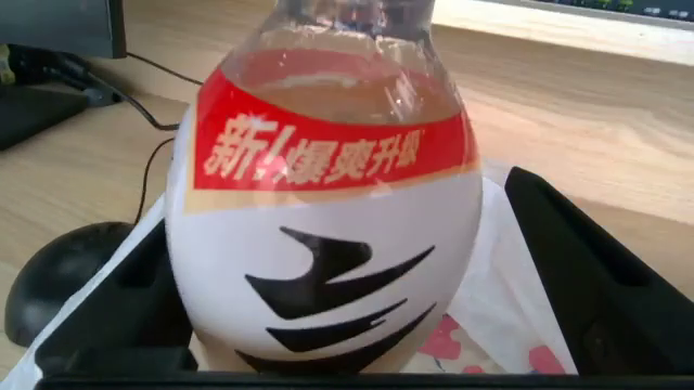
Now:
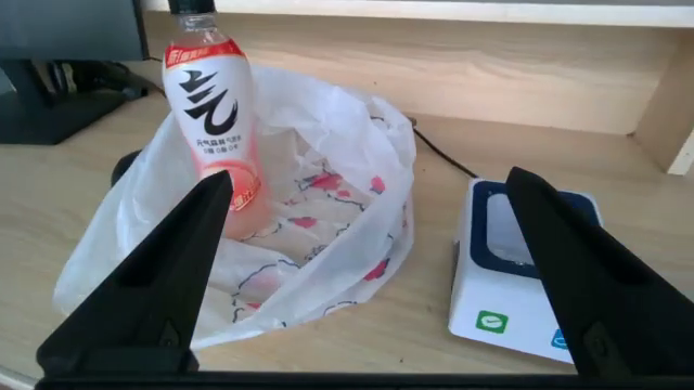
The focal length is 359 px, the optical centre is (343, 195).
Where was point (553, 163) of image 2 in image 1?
out of view
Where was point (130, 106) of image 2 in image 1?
[92, 116]
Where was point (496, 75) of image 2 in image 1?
[661, 149]
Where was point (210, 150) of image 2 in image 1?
out of view
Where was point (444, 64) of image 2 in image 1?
[582, 122]
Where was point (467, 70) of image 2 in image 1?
[617, 136]
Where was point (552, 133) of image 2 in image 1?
out of view
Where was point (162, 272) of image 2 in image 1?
on the gripper
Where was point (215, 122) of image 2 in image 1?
out of view
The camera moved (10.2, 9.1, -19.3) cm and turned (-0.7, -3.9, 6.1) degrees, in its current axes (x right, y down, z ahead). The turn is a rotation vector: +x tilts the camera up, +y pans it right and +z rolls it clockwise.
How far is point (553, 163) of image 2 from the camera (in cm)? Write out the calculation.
Match in image 1: out of view, so can't triangulate
Depth by eye: about 44.9 cm
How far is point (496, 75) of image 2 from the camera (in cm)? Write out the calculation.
Match in image 1: (661, 149)
Lens distortion: small
With the camera's turn undone = (661, 149) rotated by (0.7, 3.9, -6.1) degrees = (701, 104)
Shift in x = 701 - 496 = 205 px
Pixels from centre = 701 - 343 = 358 px
Depth = (focal length * move right - pixels from centre * move ahead) / shift = (359 * 10.2 - 358 * (-19.3)) / 205 = (3661.8 - (-6909.4)) / 205 = 10571.2 / 205 = 51.6 cm
